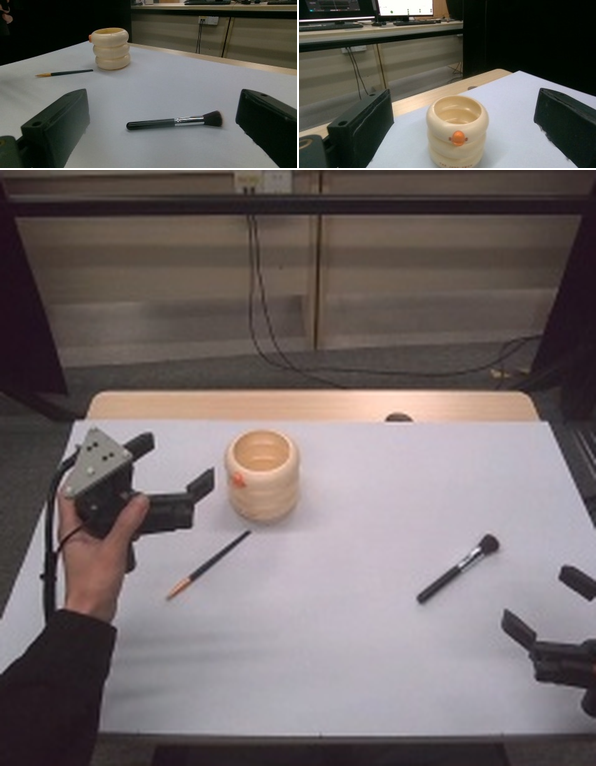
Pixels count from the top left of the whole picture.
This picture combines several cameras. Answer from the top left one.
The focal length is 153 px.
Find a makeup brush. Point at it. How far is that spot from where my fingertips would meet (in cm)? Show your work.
Where the fingertips would meet: pixel (160, 92), depth ≈ 11.2 cm
Makeup brush: pixel (175, 122), depth ≈ 23.5 cm
Forward = object depth - fingertip depth = 23.5 - 11.2 = 12.3 cm
Right of the fingertips ≈ 3.3 cm
Down from the fingertips ≈ 5.4 cm
Total distance = √(forward² + right² + down²) = √(12.3² + 3.3² + 5.4²) = 13.8 cm
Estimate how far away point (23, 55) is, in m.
0.850
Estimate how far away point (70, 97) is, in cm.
7.6
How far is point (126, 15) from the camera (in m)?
1.456
